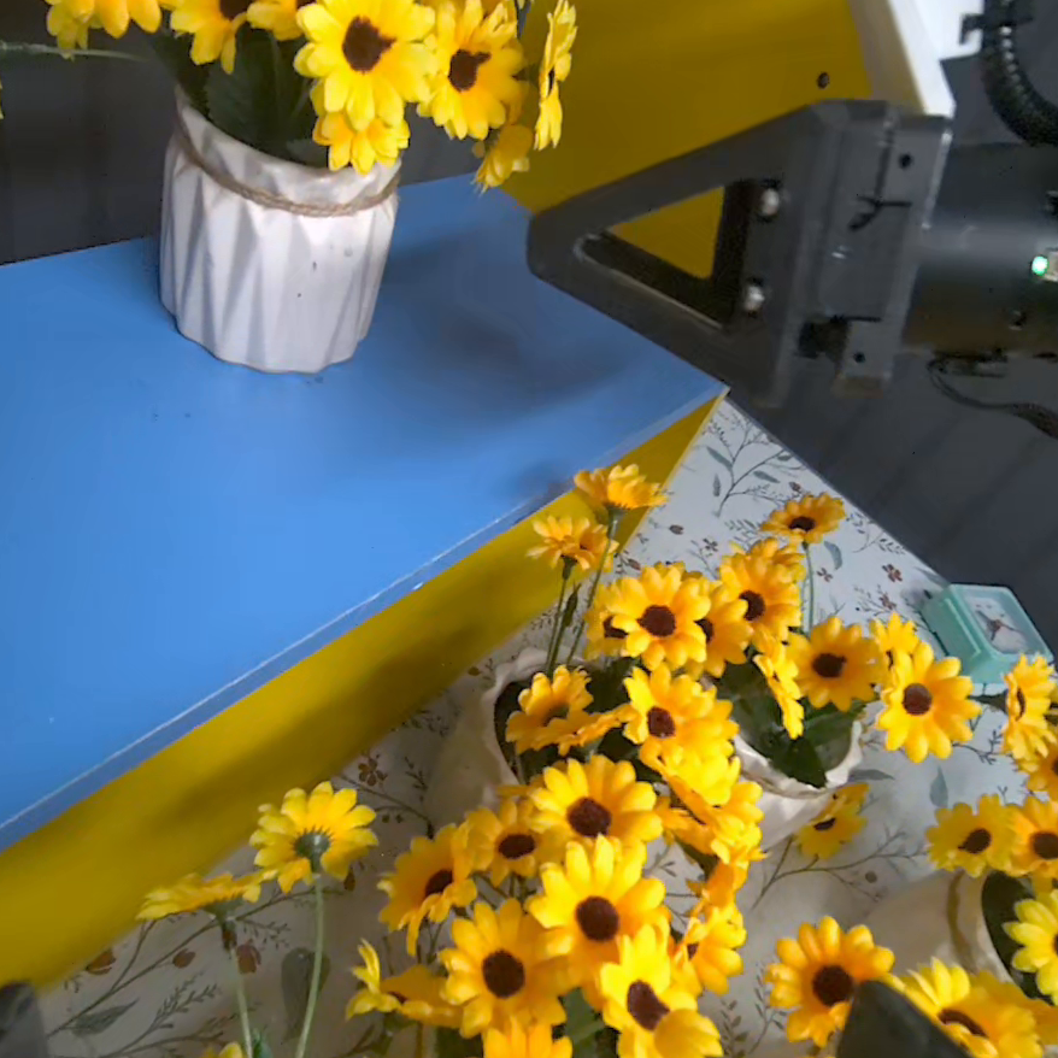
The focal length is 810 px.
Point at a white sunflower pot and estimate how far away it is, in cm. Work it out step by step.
Location: (275, 234)
Edges: (163, 215), (380, 274)
Span in pixels = sqrt((380 - 163)^2 + (274 - 215)^2) = 225 px
Actual span ≈ 8.3 cm
Distance from the camera = focal length * actual span / span in pixels = 810 * 8.3 / 225 = 29.9 cm
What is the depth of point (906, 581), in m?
0.623
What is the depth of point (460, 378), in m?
0.366
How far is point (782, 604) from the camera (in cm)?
32.7
